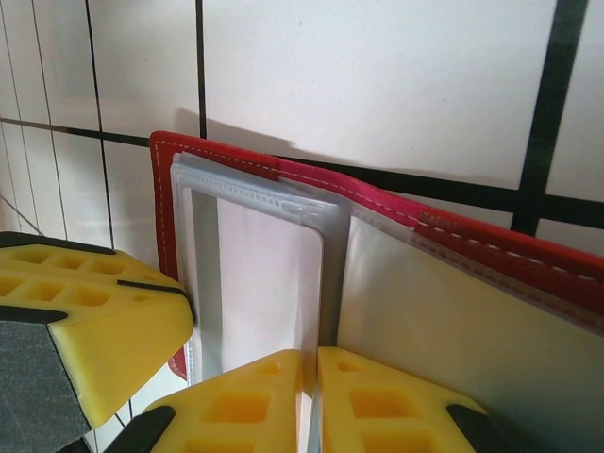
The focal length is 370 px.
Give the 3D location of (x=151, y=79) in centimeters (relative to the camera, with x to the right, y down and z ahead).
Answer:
(-5.8, -5.8, 14.4)

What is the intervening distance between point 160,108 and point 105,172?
0.253ft

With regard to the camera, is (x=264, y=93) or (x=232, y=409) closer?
(x=232, y=409)

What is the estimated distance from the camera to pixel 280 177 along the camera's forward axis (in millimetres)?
93

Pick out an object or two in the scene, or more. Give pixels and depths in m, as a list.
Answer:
- card holder (219, 157): 0.106 m

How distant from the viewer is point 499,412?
6.8cm

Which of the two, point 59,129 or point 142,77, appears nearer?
point 142,77

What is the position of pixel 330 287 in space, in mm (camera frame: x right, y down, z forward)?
(7, 13, 87)

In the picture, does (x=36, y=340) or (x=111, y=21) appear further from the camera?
(x=111, y=21)

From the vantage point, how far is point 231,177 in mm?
99

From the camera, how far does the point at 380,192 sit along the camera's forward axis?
0.248 feet

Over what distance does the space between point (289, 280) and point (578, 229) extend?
2.45 inches

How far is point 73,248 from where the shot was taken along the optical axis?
0.434ft

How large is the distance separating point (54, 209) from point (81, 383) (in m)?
0.249

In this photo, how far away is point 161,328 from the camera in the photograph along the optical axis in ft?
0.380

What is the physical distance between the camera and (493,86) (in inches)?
2.42

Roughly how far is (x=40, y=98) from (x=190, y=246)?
23.5 centimetres

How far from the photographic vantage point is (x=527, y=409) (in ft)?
0.210
